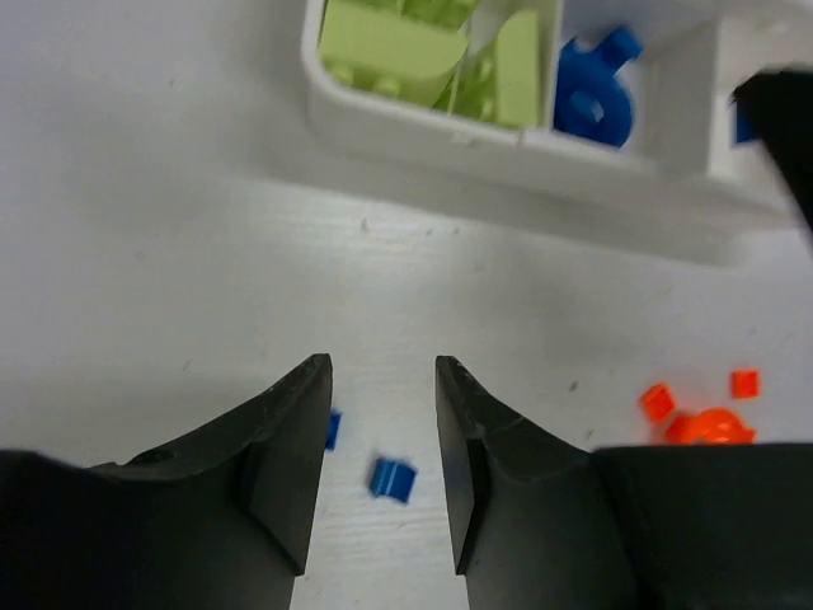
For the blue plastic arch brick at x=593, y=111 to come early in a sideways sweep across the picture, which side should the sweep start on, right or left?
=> right
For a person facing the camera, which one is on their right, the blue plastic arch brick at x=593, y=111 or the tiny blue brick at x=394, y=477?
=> the tiny blue brick
